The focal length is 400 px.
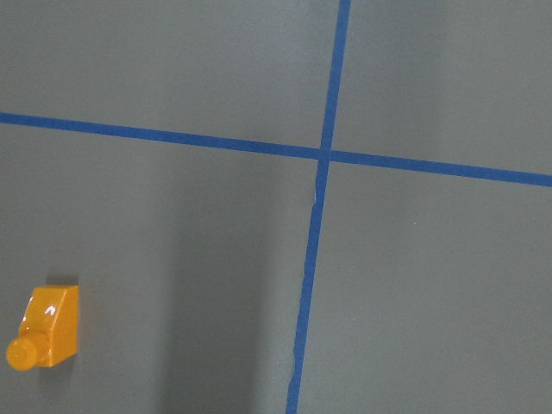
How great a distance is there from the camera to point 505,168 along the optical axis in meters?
0.346

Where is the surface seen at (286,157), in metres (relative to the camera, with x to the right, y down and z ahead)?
(0.009, -0.044, 0.361)

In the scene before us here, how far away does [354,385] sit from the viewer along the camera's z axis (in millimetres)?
350

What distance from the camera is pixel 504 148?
0.346m

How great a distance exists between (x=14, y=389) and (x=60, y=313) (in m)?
0.103

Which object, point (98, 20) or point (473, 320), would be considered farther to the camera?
point (98, 20)

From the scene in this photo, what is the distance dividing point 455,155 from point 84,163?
0.338 meters

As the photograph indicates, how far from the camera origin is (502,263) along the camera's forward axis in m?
0.344

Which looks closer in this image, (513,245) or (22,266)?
(513,245)

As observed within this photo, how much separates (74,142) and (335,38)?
26.1cm

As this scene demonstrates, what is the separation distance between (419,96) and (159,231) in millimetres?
264

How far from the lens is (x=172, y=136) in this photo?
0.369 m

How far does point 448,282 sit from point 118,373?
12.11 inches

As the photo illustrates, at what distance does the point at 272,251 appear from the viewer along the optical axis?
0.359 meters

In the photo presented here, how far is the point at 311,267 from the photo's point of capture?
0.356 meters

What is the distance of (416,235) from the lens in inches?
13.77

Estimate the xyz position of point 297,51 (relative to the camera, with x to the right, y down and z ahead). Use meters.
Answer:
(0.019, -0.141, 0.363)

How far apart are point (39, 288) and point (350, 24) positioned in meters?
0.367

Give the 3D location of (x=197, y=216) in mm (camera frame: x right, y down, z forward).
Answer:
(-72, 10, 365)

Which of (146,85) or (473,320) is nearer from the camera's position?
(473,320)

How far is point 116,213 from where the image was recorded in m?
0.371
